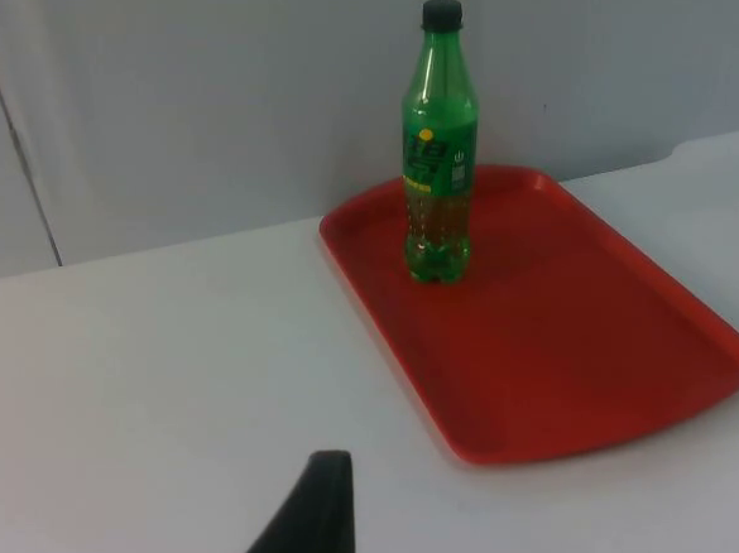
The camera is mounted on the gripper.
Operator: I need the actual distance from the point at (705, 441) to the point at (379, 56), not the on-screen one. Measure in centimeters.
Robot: 41.1
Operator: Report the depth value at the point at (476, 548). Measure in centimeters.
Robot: 46.8
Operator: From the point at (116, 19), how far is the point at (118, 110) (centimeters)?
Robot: 7.6
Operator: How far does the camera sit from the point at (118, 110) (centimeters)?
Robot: 65.0
